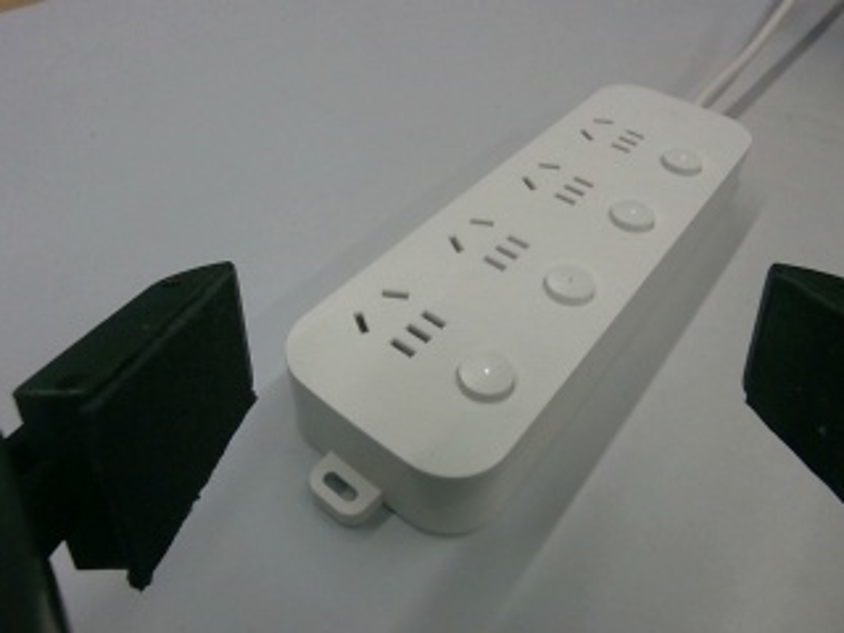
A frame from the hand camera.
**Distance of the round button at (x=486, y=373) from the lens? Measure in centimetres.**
Approx. 15 centimetres.

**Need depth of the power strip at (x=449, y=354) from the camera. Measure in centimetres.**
Approx. 15 centimetres.

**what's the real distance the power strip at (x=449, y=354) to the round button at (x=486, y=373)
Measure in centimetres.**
Approx. 1 centimetre.

